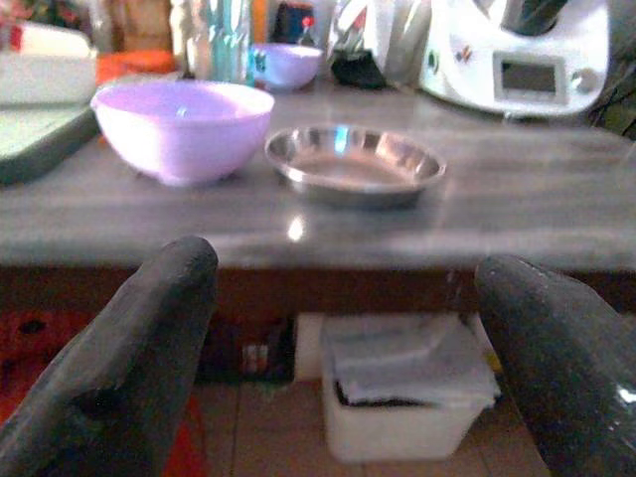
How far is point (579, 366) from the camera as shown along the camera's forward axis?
0.065 m

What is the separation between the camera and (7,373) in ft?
1.639

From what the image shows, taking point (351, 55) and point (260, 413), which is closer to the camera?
point (351, 55)

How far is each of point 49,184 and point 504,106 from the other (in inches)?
24.17

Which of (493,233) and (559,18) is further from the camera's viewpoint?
(559,18)

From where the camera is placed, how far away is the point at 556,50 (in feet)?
2.123

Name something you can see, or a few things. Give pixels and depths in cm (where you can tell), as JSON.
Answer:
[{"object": "shallow steel plate", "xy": [353, 162], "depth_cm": 40.5}, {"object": "lilac bowl", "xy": [182, 125]}]

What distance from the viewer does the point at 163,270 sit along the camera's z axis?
0.258 ft

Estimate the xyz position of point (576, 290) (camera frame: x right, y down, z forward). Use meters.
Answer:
(0.049, 0.010, 0.077)

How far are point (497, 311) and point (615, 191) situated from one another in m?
0.445

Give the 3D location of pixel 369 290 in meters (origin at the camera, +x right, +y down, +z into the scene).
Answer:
(0.034, 0.037, 0.292)

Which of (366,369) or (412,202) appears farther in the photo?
(366,369)

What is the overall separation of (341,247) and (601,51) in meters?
0.648

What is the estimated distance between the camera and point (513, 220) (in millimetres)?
353

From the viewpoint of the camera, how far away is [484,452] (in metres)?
0.938

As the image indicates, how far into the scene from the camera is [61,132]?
37.8 centimetres

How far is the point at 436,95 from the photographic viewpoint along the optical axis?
0.750 metres

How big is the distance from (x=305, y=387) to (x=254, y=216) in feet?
2.748
